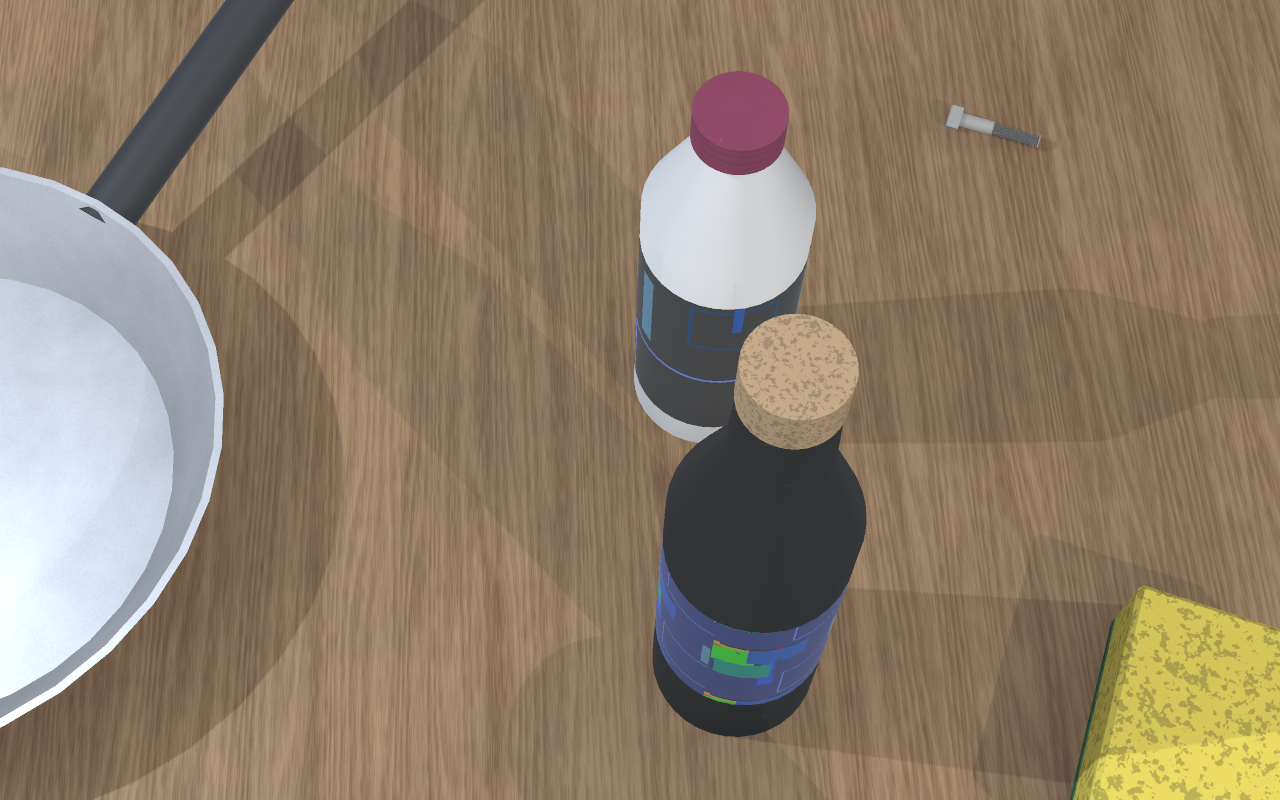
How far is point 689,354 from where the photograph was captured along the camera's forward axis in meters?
0.611

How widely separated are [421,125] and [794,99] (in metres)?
0.162

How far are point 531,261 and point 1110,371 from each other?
0.239 metres

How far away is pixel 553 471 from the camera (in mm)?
666

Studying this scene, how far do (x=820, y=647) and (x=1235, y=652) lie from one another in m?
0.152

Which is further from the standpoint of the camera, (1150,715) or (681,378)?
(681,378)

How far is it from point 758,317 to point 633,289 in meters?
0.125

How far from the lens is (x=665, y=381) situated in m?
0.639

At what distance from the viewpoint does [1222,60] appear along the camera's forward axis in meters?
0.763

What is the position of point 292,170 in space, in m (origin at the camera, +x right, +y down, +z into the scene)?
(-0.147, -0.097, 0.726)

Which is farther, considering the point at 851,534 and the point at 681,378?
the point at 681,378

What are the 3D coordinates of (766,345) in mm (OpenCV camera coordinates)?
(32, -14, 430)

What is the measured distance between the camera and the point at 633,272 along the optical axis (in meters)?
0.707

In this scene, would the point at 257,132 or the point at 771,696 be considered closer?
the point at 771,696

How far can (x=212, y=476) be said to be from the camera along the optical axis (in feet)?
2.011

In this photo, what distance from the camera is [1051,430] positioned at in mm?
679

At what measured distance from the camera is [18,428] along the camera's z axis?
2.181 feet
